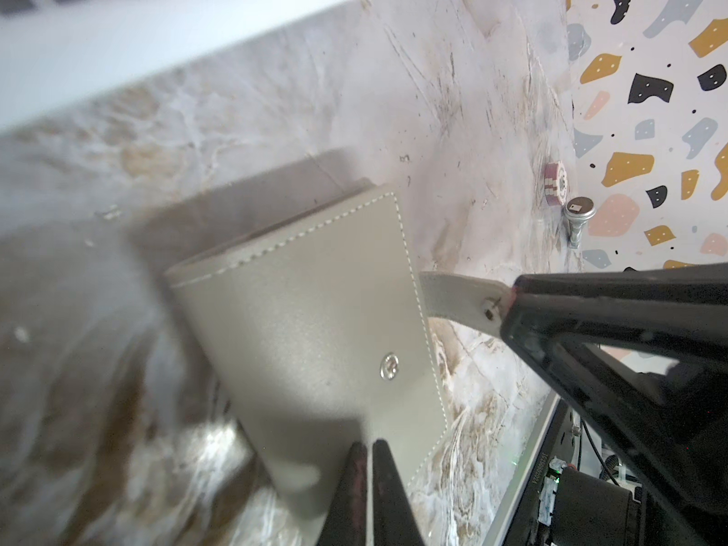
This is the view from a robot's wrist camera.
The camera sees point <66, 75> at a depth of 7 cm.
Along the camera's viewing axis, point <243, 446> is 9 cm out.
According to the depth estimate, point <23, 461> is 6 cm from the camera.
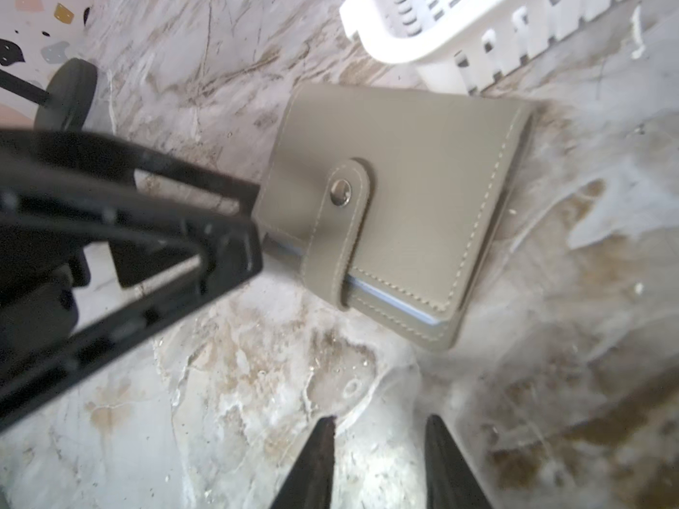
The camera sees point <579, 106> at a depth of 10 cm.
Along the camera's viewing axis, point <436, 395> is 11 cm out.
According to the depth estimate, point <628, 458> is 8 cm from the camera.
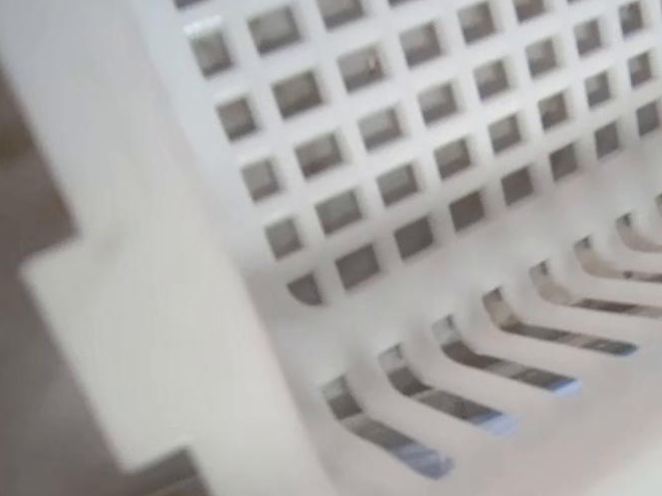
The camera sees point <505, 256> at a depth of 10 cm.
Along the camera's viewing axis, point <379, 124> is 10 cm out.
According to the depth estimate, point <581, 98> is 11 cm from the camera.
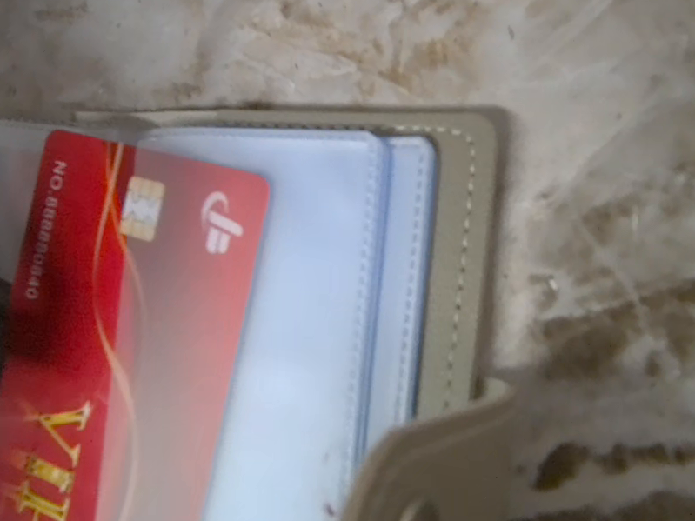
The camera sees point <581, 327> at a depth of 9 cm.
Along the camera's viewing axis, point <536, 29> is 10 cm out.
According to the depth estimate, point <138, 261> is 12 cm from the camera.
